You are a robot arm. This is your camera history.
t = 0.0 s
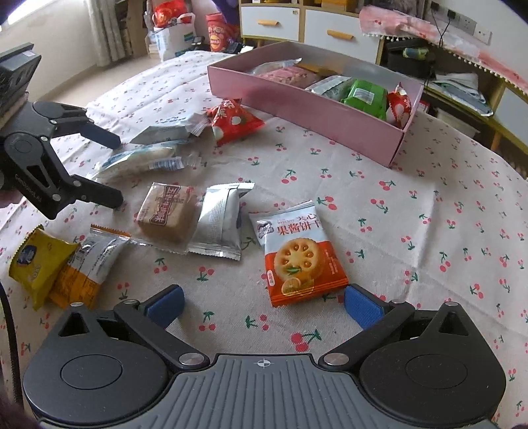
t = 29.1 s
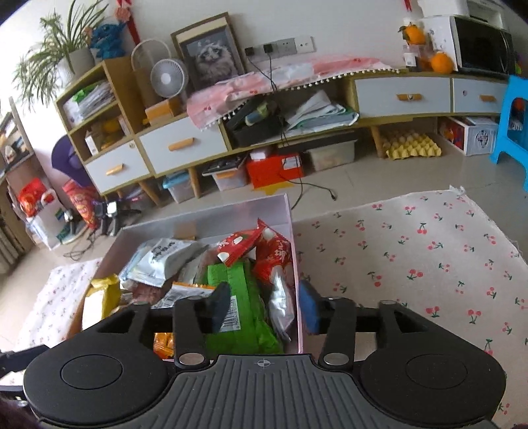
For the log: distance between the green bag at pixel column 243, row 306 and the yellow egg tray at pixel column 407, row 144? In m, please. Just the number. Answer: 1.136
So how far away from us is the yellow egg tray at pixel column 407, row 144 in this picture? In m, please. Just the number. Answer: 0.971
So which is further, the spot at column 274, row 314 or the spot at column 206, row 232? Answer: spot at column 206, row 232
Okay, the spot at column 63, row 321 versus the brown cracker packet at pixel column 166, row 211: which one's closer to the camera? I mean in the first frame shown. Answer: spot at column 63, row 321
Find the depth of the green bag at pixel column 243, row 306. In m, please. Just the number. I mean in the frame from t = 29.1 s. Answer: 0.181
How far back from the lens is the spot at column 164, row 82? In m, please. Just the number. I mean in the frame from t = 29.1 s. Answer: 0.886
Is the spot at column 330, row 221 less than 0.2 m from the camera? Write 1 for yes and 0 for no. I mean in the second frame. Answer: 0
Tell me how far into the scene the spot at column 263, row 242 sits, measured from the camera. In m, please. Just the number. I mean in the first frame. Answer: 0.164
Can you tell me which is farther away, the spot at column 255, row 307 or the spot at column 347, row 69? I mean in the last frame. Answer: spot at column 347, row 69
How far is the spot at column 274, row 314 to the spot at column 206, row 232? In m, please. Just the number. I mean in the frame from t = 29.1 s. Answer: 0.179
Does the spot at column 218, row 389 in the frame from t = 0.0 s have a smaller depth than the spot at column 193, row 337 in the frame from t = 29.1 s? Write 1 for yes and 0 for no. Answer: 1
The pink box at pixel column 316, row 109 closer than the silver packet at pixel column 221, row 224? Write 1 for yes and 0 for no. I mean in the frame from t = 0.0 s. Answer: 0
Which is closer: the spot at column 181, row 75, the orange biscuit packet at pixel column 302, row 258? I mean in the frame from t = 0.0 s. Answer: orange biscuit packet at pixel column 302, row 258
